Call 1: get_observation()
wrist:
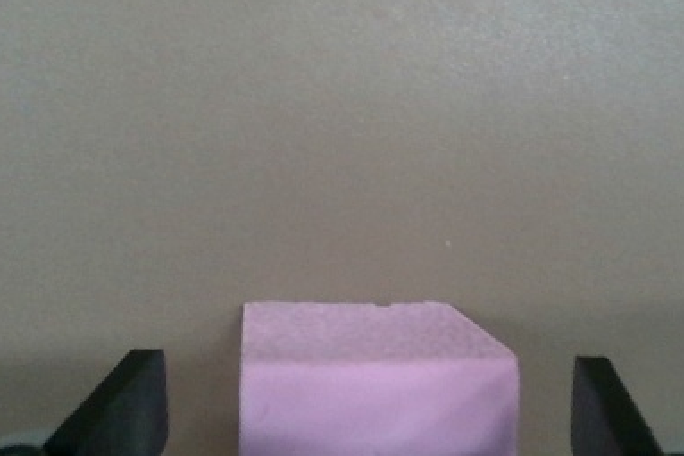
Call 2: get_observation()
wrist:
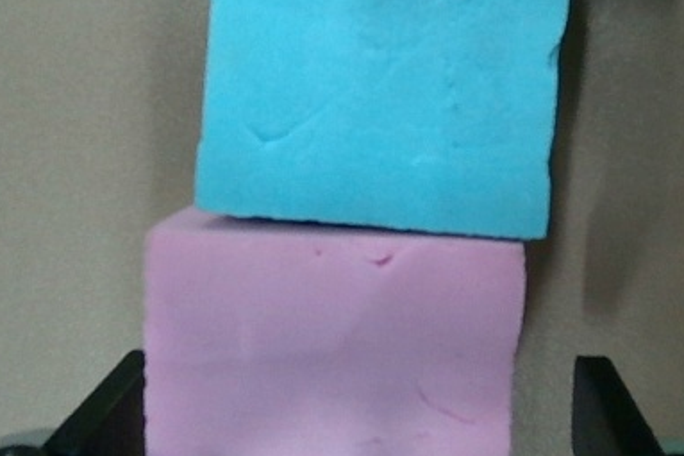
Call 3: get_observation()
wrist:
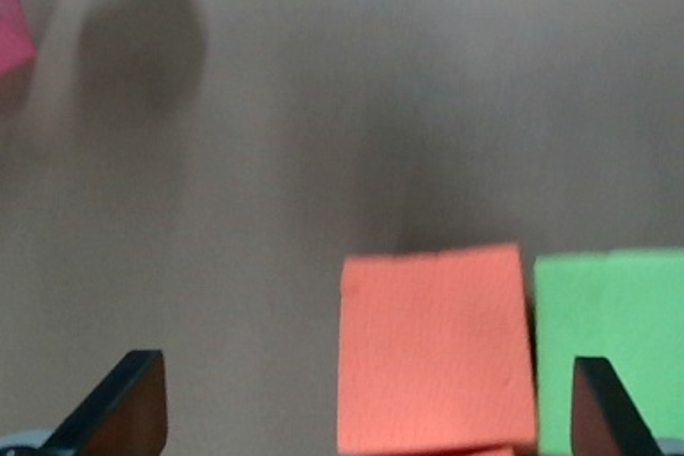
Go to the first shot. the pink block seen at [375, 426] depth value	13 centimetres
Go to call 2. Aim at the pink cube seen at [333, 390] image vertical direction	Up
